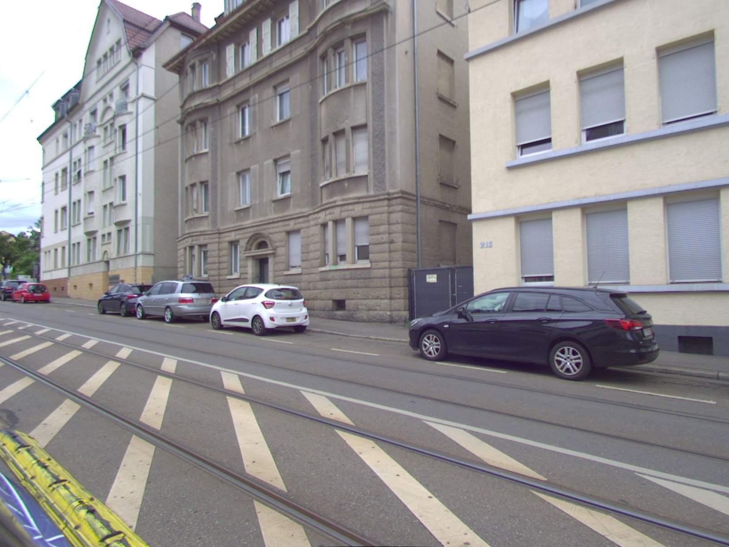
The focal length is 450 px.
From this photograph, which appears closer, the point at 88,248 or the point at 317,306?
the point at 317,306

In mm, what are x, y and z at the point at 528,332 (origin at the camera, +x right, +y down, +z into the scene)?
(2757, 967, 7535)

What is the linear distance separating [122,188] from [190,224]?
11.7 metres

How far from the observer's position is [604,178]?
10.4 m

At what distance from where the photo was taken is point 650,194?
9.78 metres

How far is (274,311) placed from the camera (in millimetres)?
13096

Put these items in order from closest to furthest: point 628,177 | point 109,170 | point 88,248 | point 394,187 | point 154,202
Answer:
point 628,177 < point 394,187 < point 154,202 < point 109,170 < point 88,248

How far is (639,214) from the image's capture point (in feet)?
32.5

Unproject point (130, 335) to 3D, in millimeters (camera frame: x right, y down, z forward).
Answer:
(-6419, 1645, 12700)

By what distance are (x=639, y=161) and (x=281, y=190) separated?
14.5 metres

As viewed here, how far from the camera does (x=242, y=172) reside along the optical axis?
22.6 metres

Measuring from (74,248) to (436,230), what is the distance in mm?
32821

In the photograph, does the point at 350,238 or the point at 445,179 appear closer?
the point at 350,238

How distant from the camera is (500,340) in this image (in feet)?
26.0

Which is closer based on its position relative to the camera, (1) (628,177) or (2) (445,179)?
(1) (628,177)

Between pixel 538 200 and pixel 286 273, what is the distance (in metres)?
11.1

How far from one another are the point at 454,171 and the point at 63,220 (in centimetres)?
3709

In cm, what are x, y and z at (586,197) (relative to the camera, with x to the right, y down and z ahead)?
(526, -176, 1059)

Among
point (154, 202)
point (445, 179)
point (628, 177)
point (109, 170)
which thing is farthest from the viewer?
point (109, 170)

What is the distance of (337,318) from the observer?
16.2 m

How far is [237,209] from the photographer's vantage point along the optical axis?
71.9 feet

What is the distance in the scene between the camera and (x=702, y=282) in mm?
9056

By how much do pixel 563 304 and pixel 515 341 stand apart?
1038mm
